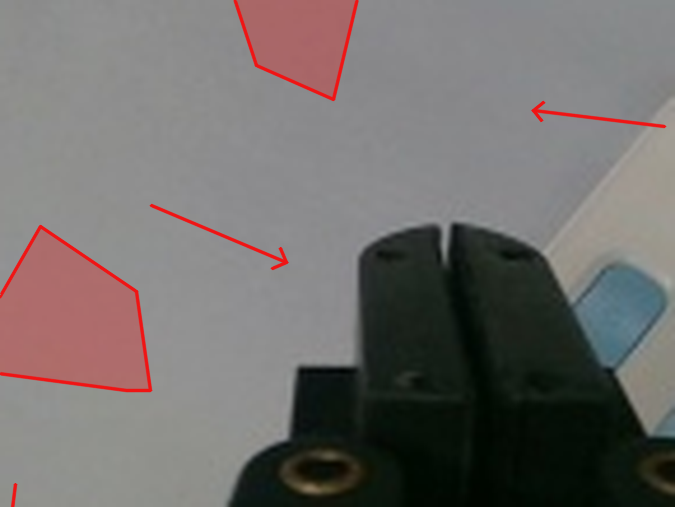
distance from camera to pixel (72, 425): 19.8cm
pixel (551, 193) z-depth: 19.6cm
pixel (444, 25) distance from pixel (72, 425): 11.3cm
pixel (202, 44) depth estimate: 22.9cm
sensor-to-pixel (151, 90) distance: 22.7cm
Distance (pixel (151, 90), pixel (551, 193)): 9.2cm
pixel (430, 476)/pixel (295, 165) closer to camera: pixel (430, 476)
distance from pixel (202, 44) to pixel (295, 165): 4.1cm
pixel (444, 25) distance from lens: 21.7cm
